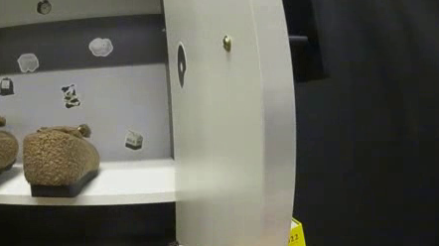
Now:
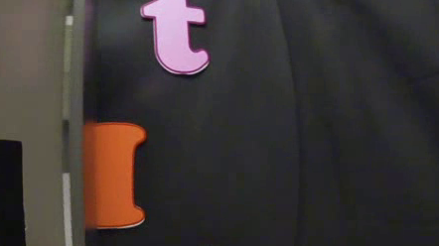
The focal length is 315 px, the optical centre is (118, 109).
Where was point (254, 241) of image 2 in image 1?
[319, 144]
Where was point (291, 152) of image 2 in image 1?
[342, 59]
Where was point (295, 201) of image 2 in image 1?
[351, 107]
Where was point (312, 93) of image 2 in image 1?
[353, 8]
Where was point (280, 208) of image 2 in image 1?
[339, 112]
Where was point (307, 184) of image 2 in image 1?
[359, 90]
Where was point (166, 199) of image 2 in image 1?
hidden
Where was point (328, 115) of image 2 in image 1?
[370, 26]
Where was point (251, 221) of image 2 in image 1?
[315, 124]
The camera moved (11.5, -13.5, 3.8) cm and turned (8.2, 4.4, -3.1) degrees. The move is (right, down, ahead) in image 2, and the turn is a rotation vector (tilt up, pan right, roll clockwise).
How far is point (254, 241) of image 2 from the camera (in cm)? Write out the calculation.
Same point in image 1: (319, 144)
Lens distortion: too large to triangulate
Estimated depth ≈ 64.1 cm
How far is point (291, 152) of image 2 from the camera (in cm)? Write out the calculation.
Same point in image 1: (342, 59)
Lens distortion: too large to triangulate
Estimated depth ≈ 68.2 cm
